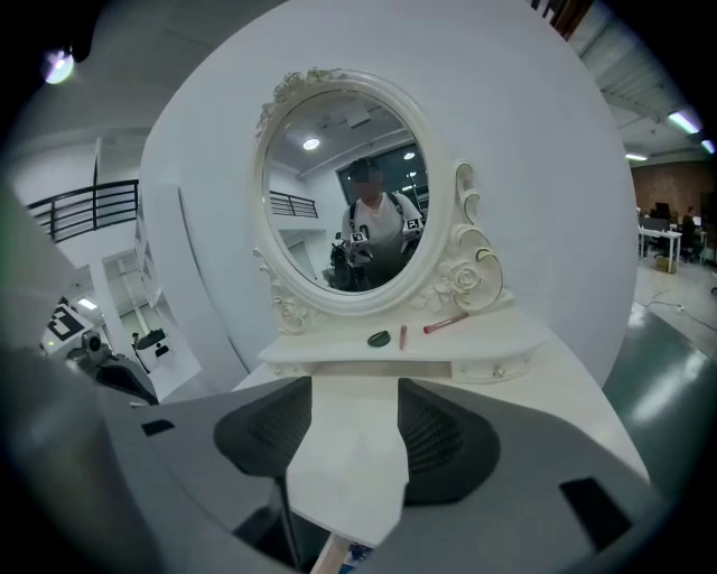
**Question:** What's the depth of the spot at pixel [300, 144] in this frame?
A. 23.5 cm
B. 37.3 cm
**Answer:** B

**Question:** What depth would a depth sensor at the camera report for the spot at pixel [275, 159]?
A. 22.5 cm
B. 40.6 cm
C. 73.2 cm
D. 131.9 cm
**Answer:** B

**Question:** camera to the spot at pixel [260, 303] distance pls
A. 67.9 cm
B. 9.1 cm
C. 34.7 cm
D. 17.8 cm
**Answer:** A

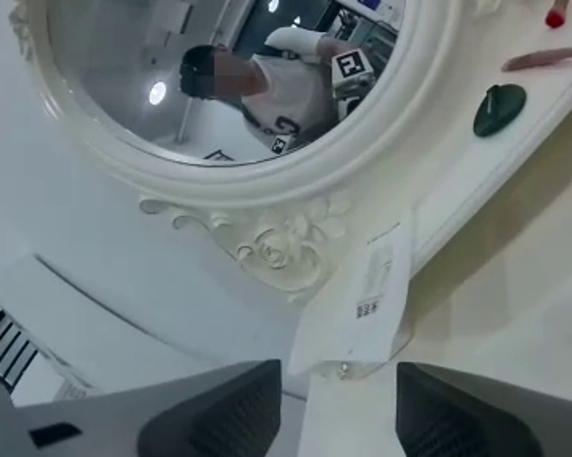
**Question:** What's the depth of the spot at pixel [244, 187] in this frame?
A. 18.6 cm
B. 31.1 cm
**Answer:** B

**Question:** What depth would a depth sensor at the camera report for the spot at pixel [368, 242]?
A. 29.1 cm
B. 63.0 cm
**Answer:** A

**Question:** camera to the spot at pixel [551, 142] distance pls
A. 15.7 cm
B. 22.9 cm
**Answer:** A

